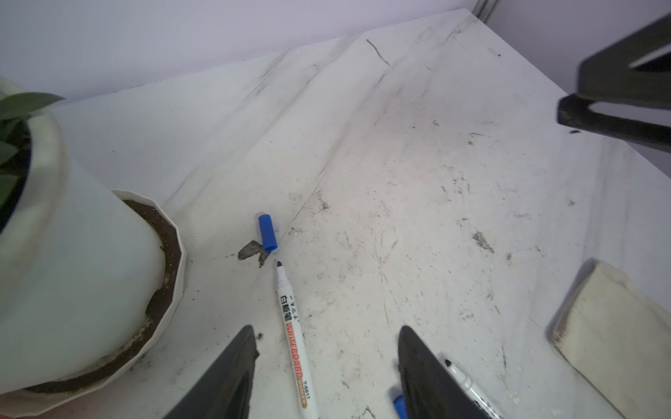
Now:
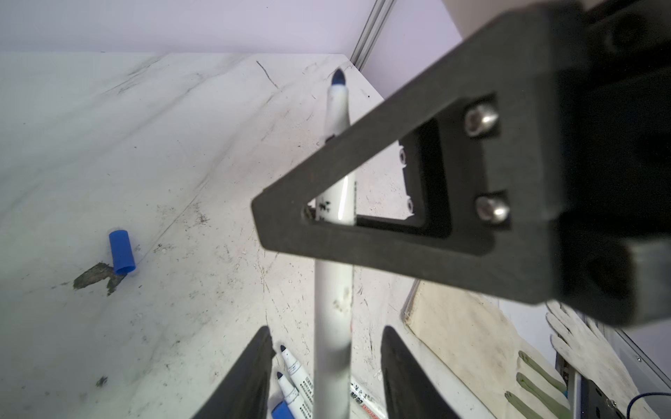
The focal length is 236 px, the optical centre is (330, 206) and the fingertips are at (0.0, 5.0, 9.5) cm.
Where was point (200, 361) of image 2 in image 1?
[328, 337]
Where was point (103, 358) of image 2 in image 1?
[259, 317]
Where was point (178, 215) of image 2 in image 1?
[305, 202]
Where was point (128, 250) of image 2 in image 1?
[271, 232]
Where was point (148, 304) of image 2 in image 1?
[287, 279]
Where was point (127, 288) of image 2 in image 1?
[272, 263]
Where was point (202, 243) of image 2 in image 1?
[325, 229]
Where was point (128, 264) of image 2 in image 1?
[272, 243]
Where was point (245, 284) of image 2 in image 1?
[364, 272]
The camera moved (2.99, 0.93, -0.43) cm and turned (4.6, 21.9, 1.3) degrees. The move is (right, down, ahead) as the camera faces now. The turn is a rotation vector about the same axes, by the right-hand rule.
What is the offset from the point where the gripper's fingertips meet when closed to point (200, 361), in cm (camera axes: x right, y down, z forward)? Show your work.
Same point in image 1: (328, 337)
Lens distortion: small
Without the rotation = (328, 337) rotated by (-4.6, -21.9, -1.3) degrees = (234, 376)
Shift in x = 234 - 200 = 34 px
Pixels from centre = 234 - 330 = -96 px
Depth = (focal length * move right - pixels from centre * move ahead) / shift = (236 * 2.99 - (-96) * (-0.43)) / 34 = (705.64 - 41.28) / 34 = 664.36 / 34 = 19.5 cm
Right of the camera: about -10.7 cm
Down from the camera: about 12.0 cm
From the fingertips = (right, down, depth) - fingertips = (-10.7, 12.0, 19.5) - (0.0, 5.0, 9.5) = (-10.7, 7.0, 10.0) cm
Between the fingers? no
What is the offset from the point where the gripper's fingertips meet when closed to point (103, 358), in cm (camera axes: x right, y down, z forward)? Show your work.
Same point in image 1: (259, 317)
Lens distortion: small
Without the rotation = (259, 317) rotated by (-4.6, -21.9, -1.3) degrees = (138, 374)
Shift in x = 138 - 103 = 35 px
Pixels from centre = 138 - 330 = -192 px
Depth = (focal length * move right - pixels from centre * move ahead) / shift = (236 * 2.99 - (-192) * (-0.43)) / 35 = (705.64 - 82.56) / 35 = 623.08 / 35 = 17.8 cm
Right of the camera: about -17.1 cm
Down from the camera: about 10.8 cm
From the fingertips = (right, down, depth) - fingertips = (-17.1, 10.8, 17.8) - (0.0, 5.0, 9.5) = (-17.1, 5.8, 8.3) cm
Between the fingers? no
